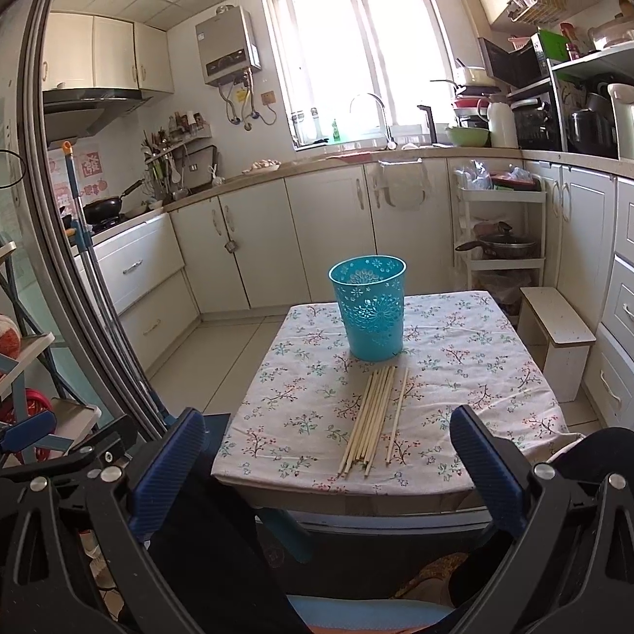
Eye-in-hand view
### Should the photographer's focus distance for the blue perforated plastic cup near (x=370, y=307) be set nearer or farther compared with that for the cart near (x=503, y=264)?
a. nearer b. farther
a.

### If the blue perforated plastic cup near (x=370, y=307) should be pushed away from the cart near (x=503, y=264), do the fingers go on its right or left side in the camera image?
a. right b. left
a.

### Which wording, closer to or farther from, turns 'the blue perforated plastic cup near (x=370, y=307) is ___ the lens than the small white stool near (x=559, y=332)' into a correct statement?
a. closer to b. farther from
a.

### On which side should I place a label so it sits over the floral cloth near (x=473, y=370), right or left?
a. left b. right
b.

### For the longest reach from an image edge to the cart near (x=503, y=264), should the arm enter from the right or left edge?
a. right b. left
b.

